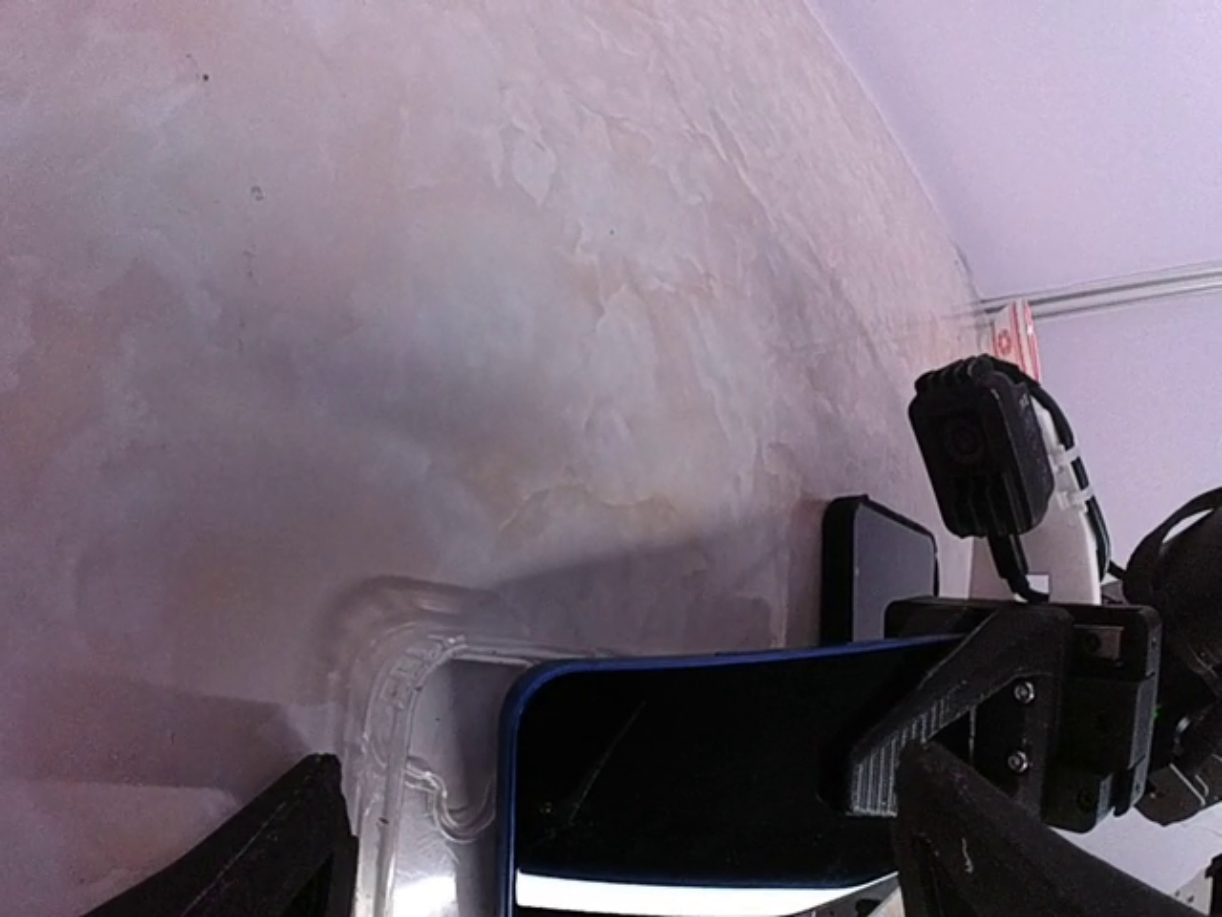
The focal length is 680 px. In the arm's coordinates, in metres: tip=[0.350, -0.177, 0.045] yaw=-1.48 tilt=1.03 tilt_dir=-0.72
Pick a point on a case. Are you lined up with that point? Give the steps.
Case: at (392, 698)
Going straight down, the gripper lands at: (508, 765)
Error right in the picture ≈ -0.016 m
Error up in the picture ≈ 0.012 m
Picture right, in the arm's axes = (cos(yaw), sin(yaw)) = (cos(-1.48), sin(-1.48)) = (0.091, -0.996)
Picture up, in the arm's axes = (-sin(yaw), cos(yaw)) = (0.996, 0.091)
Move = error right × picture right + error up × picture up = -0.016 × (0.091, -0.996) + 0.012 × (0.996, 0.091) = (0.010, 0.017) m
New position = tip + move = (0.350, -0.177) + (0.010, 0.017) = (0.360, -0.160) m
Length of the move = √(0.010² + 0.017²) = 0.01972 m
Lined up (within 0.02 m)? 0.01972 < 0.02, so yes
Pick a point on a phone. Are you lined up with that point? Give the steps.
Phone: at (707, 765)
Going straight down, the gripper lands at: (508, 765)
Error right in the picture ≈ 0.041 m
Error up in the picture ≈ -0.007 m
Picture right, in the arm's axes = (cos(yaw), sin(yaw)) = (cos(-1.48), sin(-1.48)) = (0.091, -0.996)
Picture up, in the arm's axes = (-sin(yaw), cos(yaw)) = (0.996, 0.091)
Move = error right × picture right + error up × picture up = 0.041 × (0.091, -0.996) + (-0.007) × (0.996, 0.091) = (-0.003, -0.041) m
New position = tip + move = (0.350, -0.177) + (-0.003, -0.041) = (0.347, -0.218) m
Length of the move = √((-0.003)² + (-0.041)²) = 0.041 m
Lined up (within 0.02 m)? 0.041 ≥ 0.02, so no
